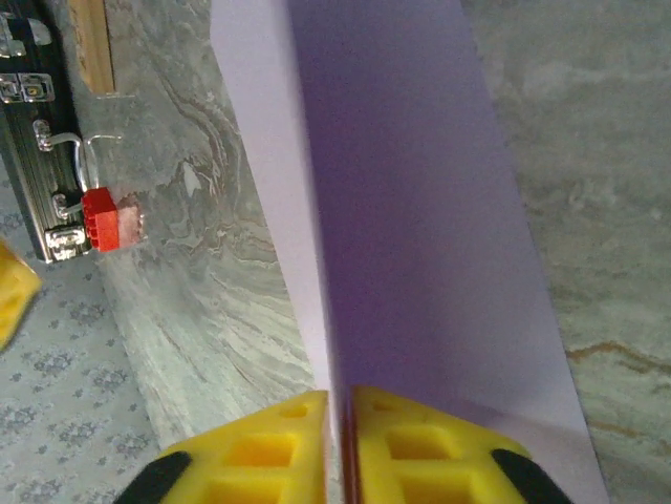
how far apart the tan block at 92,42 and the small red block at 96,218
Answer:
Approx. 18.2 centimetres
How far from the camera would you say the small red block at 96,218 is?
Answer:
Approx. 38.8 centimetres
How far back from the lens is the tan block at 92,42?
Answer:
Approx. 25.6 centimetres
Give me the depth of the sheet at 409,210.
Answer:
Approx. 9.7 centimetres
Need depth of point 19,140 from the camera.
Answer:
Approx. 40.1 centimetres
